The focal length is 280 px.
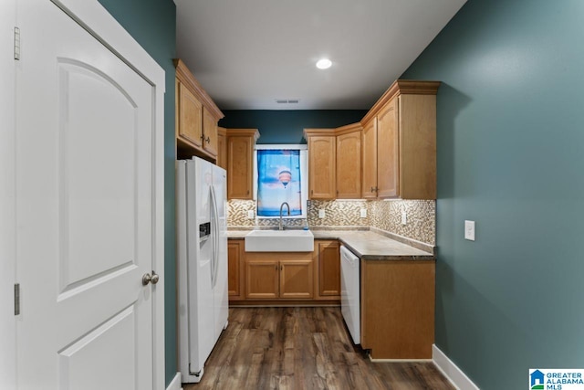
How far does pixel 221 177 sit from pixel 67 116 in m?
1.68

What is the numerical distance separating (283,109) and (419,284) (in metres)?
2.86

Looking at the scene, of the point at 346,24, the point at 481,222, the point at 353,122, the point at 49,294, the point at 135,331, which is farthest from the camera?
the point at 353,122

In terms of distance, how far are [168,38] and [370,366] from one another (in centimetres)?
281

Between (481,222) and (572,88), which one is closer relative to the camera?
(572,88)

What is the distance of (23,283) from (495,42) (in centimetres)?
240

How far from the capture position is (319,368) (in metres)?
2.18

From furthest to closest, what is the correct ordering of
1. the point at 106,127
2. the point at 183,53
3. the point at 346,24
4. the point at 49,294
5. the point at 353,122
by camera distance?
the point at 353,122 → the point at 183,53 → the point at 346,24 → the point at 106,127 → the point at 49,294

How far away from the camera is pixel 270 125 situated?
404 cm

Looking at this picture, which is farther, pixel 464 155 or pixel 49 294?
pixel 464 155

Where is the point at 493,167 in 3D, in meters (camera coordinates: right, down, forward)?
(1.18, -0.16, 1.63)

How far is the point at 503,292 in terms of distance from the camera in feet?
5.10

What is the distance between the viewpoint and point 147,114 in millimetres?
1504

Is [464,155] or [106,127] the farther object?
[464,155]

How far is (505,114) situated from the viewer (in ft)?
5.06

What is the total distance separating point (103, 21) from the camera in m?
1.13

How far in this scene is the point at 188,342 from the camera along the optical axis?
1994 millimetres

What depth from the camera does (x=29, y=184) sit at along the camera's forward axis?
83 cm

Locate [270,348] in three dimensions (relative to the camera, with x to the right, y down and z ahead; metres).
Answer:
(-0.19, 1.36, 2.48)

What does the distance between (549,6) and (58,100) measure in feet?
6.76

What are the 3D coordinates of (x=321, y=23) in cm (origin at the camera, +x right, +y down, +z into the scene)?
(22, -129, 209)

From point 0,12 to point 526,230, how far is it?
2.16m

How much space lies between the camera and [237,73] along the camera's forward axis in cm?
290
